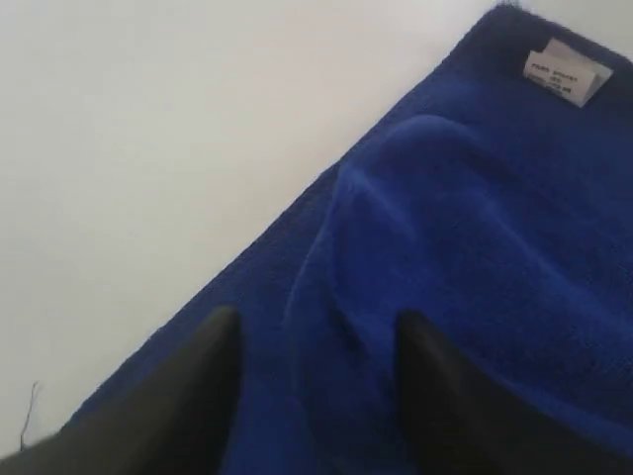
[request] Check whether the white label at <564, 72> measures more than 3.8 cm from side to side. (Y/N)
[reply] N.
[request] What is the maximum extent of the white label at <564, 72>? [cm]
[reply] 2.9 cm.
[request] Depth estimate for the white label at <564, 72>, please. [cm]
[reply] 18.8 cm.
